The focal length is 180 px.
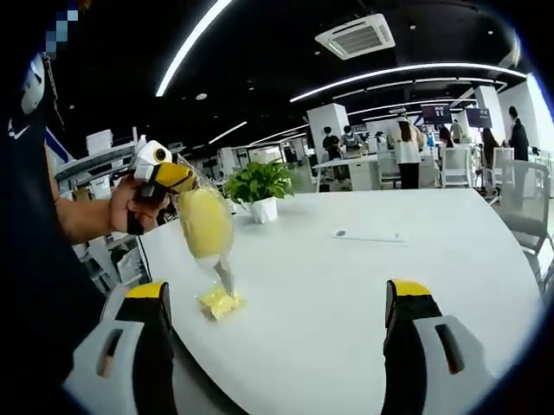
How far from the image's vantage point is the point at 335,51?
1.774 meters

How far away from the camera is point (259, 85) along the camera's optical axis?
327.4 centimetres

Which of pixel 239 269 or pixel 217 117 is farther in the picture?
pixel 217 117

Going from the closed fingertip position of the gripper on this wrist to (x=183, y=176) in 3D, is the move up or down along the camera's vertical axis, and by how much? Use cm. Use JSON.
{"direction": "up", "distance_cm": 8.7}

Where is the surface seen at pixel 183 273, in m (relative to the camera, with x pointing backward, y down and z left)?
(-0.590, 0.267, 0.362)

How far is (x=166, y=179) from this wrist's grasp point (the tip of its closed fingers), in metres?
0.182

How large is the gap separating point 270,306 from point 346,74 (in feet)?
14.535

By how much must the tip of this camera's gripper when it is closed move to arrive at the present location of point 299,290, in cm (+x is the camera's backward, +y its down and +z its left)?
(-28.2, 15.7, -3.9)

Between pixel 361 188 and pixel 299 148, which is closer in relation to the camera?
pixel 361 188

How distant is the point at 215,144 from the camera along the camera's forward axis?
19.684 ft

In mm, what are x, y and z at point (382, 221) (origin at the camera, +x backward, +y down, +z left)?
(-626, 71, -402)

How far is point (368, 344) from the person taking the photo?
210mm

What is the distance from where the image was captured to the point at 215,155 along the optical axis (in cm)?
608.0

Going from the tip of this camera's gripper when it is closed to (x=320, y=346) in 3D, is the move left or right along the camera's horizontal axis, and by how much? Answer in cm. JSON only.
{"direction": "right", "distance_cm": 6.2}

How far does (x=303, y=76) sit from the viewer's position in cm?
315.8

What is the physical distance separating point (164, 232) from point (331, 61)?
12.363ft

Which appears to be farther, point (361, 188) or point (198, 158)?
point (198, 158)

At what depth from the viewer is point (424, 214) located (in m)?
0.557

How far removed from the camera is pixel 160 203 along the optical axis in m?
0.242

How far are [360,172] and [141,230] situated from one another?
3.285m

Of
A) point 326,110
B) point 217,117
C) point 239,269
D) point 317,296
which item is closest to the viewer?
point 317,296

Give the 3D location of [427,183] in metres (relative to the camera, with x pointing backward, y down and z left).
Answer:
(-2.184, -0.317, -2.369)

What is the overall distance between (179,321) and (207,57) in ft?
9.902

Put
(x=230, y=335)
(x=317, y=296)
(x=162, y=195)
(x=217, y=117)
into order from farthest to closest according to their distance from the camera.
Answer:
(x=217, y=117) > (x=317, y=296) > (x=230, y=335) > (x=162, y=195)

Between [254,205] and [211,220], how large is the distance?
0.753m

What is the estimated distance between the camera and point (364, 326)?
0.251 metres

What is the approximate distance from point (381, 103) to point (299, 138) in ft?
11.005
